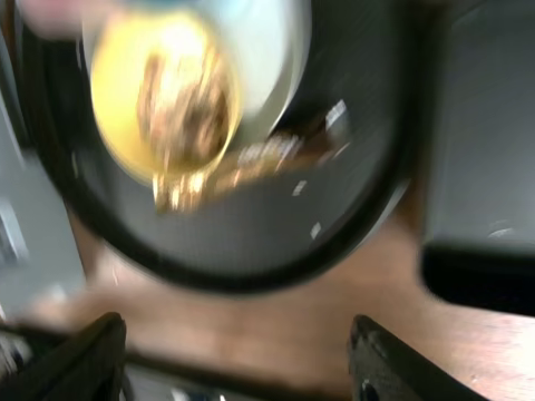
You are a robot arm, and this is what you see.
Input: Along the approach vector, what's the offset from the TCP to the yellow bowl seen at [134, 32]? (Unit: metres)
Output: 0.210
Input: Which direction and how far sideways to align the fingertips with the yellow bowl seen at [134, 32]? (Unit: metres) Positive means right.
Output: -0.073
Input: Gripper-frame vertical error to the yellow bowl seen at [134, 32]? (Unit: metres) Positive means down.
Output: -0.073
